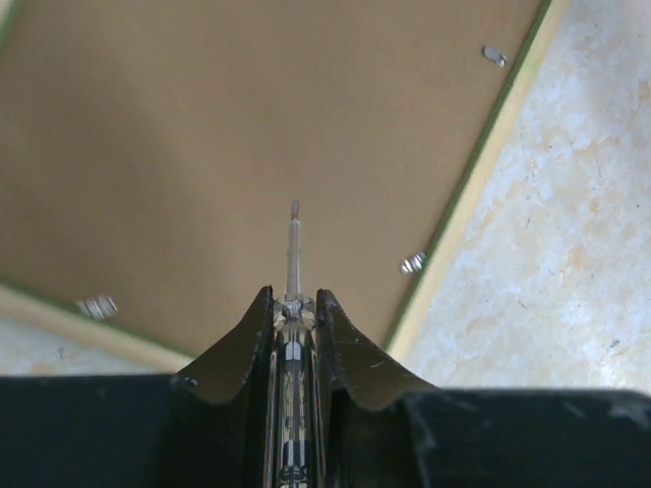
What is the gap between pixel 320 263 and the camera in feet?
1.03

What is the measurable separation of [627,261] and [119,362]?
1.451 feet

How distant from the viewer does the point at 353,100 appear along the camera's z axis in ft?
1.01

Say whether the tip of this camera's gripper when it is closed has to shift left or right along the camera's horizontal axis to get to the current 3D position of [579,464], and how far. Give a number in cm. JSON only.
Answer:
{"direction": "right", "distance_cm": 2.7}

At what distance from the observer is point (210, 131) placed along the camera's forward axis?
284 mm

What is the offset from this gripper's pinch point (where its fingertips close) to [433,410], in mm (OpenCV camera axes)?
(18, -7, -115)

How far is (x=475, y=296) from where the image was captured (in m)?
0.37

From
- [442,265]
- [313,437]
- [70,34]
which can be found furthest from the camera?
[442,265]

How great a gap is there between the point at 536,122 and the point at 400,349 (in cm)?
21.7

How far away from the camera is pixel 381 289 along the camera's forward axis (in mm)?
332

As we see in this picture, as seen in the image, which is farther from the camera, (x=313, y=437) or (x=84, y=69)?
(x=84, y=69)

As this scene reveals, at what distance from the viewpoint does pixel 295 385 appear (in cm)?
10.3

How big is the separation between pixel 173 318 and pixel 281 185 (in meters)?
0.12

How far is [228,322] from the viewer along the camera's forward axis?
0.985 ft

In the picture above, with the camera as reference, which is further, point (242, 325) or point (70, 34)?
point (70, 34)

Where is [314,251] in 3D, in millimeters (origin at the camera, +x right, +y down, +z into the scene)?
(-8, 5, 312)

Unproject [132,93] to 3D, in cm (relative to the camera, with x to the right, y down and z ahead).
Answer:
(-12.1, -9.4, 26.6)

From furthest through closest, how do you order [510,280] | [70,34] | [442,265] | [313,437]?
[510,280] > [442,265] > [70,34] > [313,437]

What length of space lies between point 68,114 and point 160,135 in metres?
0.05

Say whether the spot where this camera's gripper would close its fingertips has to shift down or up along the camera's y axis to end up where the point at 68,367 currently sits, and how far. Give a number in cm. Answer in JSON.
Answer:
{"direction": "down", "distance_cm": 6.0}

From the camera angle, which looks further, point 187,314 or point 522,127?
point 522,127

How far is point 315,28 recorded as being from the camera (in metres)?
0.29

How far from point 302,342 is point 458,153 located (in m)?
0.27

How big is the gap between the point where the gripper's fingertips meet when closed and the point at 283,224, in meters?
0.16

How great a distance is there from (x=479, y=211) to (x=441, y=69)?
0.378ft

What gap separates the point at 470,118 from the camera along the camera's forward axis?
339 mm

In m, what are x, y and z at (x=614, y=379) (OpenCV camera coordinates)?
(0.274, 0.129, 0.432)
